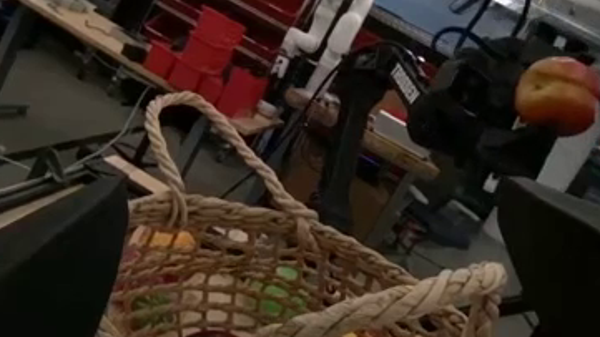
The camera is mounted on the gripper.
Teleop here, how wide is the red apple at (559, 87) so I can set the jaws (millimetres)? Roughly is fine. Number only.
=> 67
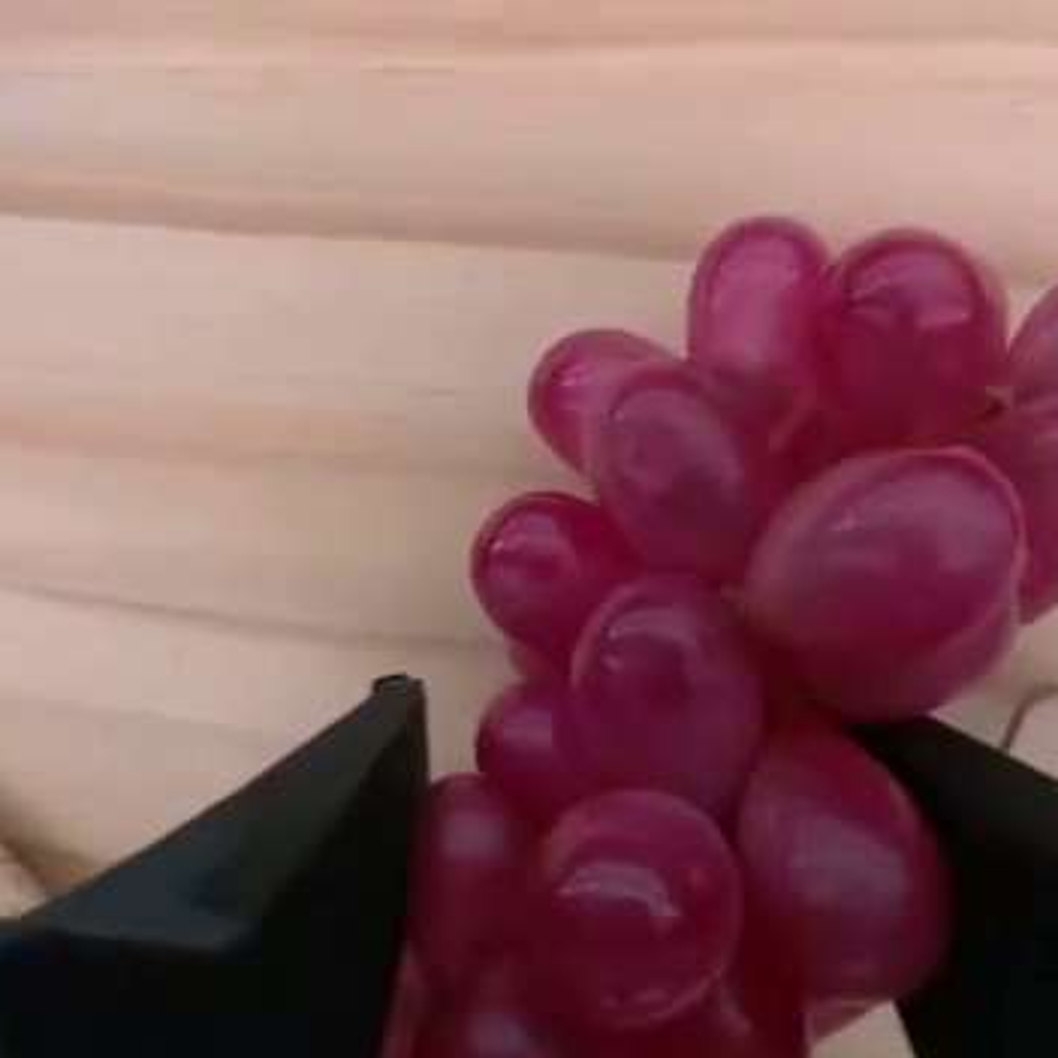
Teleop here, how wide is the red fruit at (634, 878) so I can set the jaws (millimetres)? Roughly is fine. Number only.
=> 15
